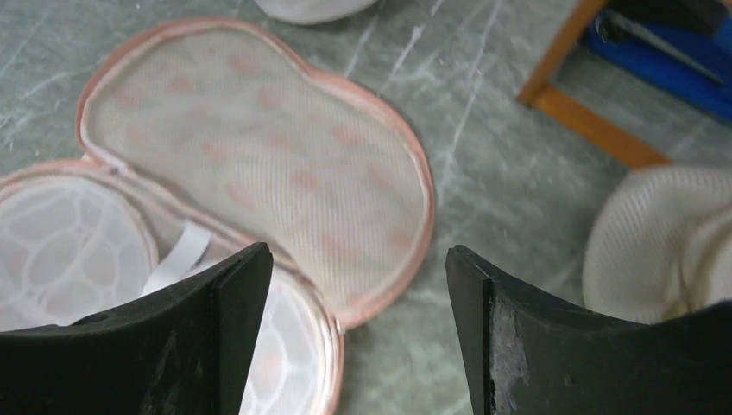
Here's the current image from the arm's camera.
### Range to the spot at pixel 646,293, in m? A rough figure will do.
0.26

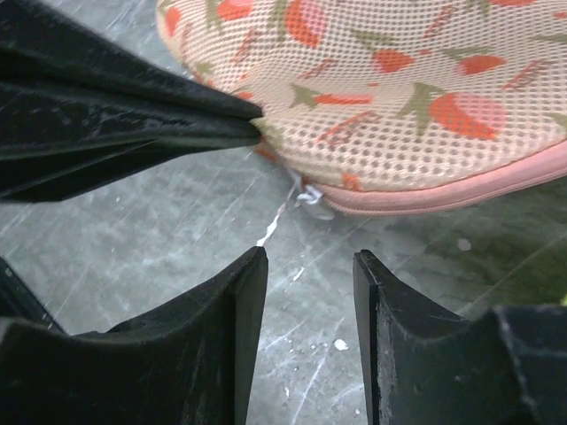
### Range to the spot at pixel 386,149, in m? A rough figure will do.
0.11

